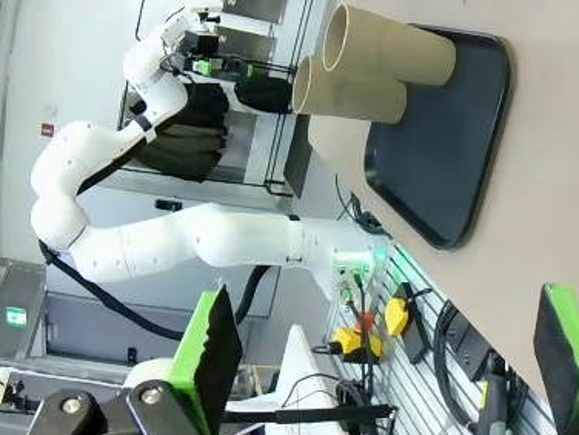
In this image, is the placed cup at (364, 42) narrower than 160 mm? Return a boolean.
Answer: True
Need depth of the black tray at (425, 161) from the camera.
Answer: 752 mm
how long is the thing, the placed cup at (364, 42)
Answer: 171 mm
